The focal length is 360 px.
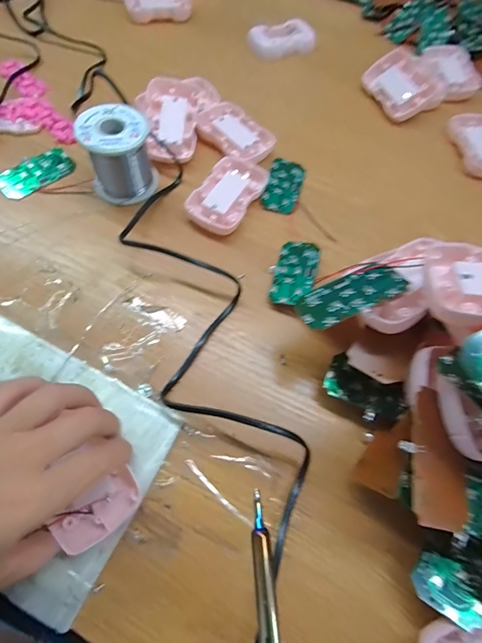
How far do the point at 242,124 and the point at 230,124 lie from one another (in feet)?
0.043

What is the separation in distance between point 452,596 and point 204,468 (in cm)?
16.6

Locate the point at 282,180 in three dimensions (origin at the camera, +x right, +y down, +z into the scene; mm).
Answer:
(44, -150, 380)

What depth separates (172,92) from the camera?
1.265 feet

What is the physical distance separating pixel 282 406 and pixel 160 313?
0.425 ft

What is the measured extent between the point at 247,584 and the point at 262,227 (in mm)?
292

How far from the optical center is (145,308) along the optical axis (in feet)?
1.015

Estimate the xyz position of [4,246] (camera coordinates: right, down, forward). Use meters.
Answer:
(-0.218, -0.069, 0.331)

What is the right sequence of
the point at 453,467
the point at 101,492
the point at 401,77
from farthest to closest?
the point at 401,77
the point at 101,492
the point at 453,467

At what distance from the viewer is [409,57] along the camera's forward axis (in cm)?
43.9

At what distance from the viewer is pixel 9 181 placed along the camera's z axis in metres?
0.362

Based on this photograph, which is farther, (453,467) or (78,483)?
(453,467)

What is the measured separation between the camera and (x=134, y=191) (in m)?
0.355

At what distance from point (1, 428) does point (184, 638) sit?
0.541 feet

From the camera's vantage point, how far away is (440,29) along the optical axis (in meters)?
0.496

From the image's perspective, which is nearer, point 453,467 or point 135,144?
point 453,467

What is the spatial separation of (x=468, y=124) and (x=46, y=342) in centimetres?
50.6

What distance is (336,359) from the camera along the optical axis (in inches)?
11.06

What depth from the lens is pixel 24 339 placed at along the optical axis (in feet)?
0.935

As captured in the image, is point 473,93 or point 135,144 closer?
point 135,144

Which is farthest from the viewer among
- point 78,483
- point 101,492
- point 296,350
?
point 296,350

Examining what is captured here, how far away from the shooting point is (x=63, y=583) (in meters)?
0.220

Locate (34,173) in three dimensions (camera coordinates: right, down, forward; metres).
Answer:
(-0.211, -0.152, 0.367)
